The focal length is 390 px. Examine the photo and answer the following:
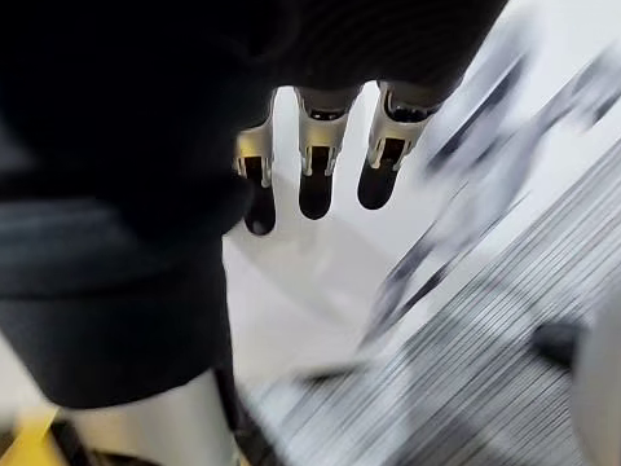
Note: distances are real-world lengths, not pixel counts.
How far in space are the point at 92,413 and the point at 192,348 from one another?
19 mm

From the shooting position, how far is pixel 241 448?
0.662 metres

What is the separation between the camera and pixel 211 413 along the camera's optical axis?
6.8cm

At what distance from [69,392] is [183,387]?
0.017m

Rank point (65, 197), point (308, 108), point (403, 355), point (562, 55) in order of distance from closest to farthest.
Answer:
point (65, 197)
point (308, 108)
point (562, 55)
point (403, 355)

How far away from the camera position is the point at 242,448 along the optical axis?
661 mm

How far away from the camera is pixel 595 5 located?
0.624 ft

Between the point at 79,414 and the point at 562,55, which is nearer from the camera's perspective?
the point at 79,414

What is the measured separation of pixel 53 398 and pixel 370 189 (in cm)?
13.2

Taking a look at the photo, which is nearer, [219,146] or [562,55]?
[219,146]

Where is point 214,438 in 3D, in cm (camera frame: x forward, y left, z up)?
(7.0, 1.8, -3.9)

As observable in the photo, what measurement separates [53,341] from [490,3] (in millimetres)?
89

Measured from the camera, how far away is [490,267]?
1.942 feet

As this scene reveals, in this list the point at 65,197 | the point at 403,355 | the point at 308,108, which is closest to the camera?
the point at 65,197

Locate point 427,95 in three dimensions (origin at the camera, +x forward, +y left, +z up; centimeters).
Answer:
(10.4, -2.9, 3.4)

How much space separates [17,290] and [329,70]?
66 millimetres

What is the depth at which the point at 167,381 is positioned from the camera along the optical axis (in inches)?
2.38

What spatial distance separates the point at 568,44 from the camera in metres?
0.201

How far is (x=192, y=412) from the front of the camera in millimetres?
65

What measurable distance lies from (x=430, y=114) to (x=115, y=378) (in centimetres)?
11.2

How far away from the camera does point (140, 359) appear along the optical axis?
5.7cm

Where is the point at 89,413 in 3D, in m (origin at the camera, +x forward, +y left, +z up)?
(0.059, 0.036, -0.029)
